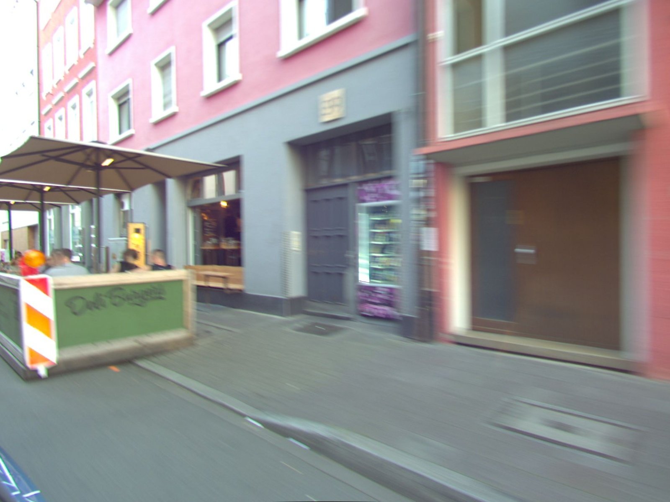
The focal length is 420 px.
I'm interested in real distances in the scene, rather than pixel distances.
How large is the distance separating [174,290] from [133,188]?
352cm

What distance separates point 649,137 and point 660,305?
1518 millimetres

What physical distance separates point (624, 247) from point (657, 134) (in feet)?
3.75

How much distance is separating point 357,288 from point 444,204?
7.64 ft

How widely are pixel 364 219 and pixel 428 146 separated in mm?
2166

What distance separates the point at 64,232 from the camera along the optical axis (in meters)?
17.4

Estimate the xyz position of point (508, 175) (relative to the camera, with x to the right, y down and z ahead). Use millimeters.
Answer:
(2135, -900, 5186)

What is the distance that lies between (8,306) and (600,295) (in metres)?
7.22

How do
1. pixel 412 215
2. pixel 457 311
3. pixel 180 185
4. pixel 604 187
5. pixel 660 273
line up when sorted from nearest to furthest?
pixel 660 273
pixel 604 187
pixel 457 311
pixel 412 215
pixel 180 185

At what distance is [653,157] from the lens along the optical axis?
3.90 metres

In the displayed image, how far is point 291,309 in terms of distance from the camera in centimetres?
768

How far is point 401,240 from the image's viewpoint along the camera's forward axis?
593 centimetres

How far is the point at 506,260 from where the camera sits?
5239 mm

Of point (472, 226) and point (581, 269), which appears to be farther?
point (472, 226)

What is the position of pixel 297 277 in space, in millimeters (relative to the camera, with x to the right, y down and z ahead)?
(-701, 482, 7855)

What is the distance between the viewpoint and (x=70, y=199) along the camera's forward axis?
1068 centimetres

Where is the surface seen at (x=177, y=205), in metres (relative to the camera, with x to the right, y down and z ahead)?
(-4.14, -1.16, 10.91)

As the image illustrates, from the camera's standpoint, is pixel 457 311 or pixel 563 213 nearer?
pixel 563 213

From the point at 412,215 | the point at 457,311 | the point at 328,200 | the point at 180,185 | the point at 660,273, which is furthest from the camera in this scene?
the point at 180,185

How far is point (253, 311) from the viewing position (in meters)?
8.30

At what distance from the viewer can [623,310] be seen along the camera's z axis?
4.40 m

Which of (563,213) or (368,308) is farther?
(368,308)

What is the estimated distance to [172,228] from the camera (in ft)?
35.5
